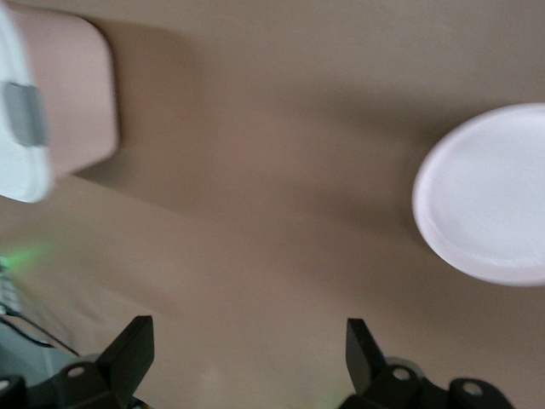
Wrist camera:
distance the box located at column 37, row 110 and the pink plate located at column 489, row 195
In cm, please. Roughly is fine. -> 50 cm
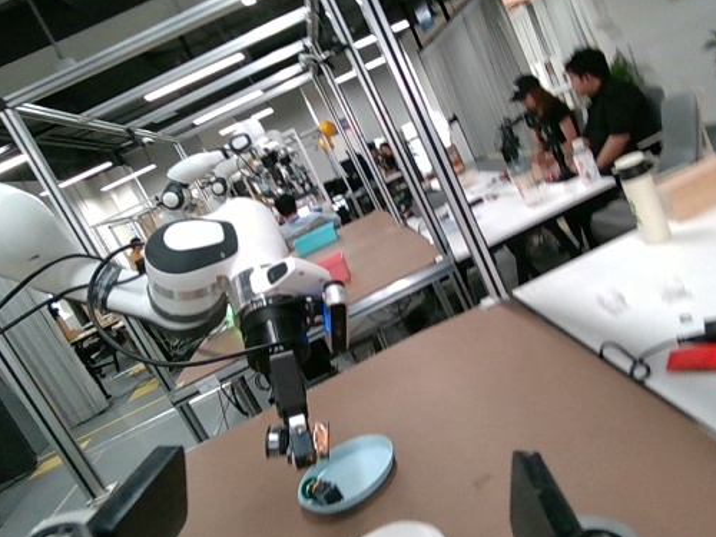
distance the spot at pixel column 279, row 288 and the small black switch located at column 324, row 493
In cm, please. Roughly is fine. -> 43 cm
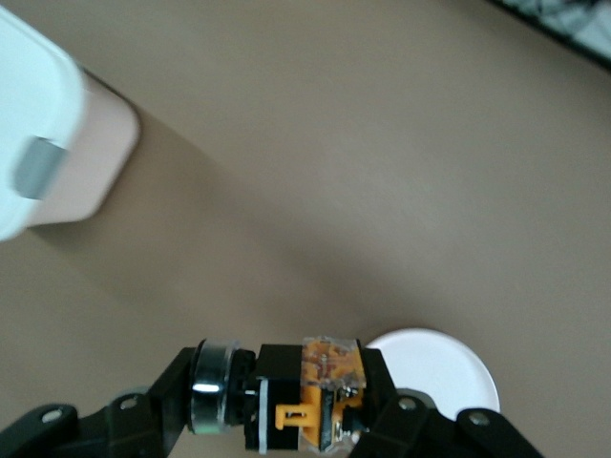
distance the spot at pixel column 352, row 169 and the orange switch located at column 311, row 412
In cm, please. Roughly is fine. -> 39 cm
